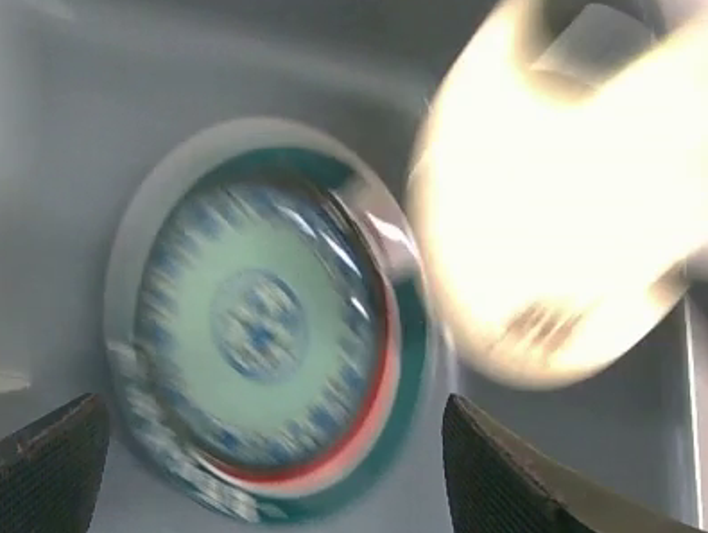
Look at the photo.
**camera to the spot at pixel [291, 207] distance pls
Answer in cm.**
36.8cm.

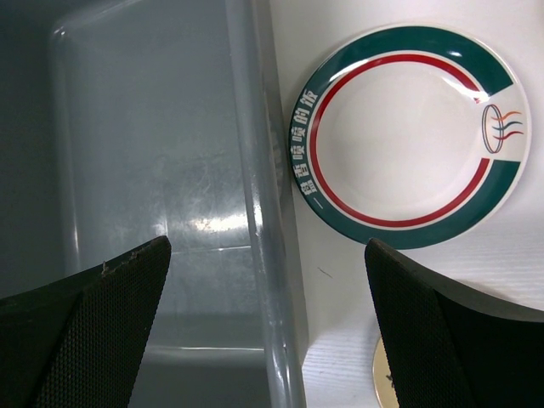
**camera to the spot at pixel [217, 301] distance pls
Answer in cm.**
37.0cm.

